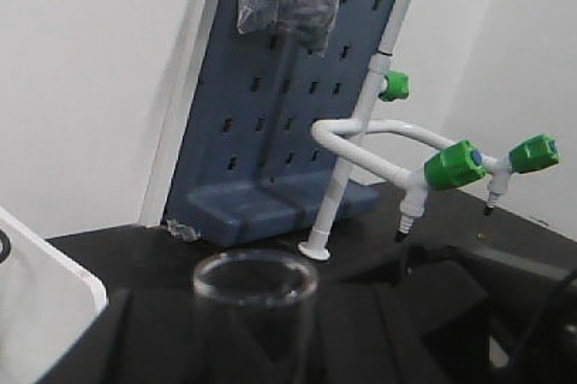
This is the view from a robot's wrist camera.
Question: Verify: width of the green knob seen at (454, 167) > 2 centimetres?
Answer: yes

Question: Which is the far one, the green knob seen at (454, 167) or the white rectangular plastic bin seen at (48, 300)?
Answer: the green knob

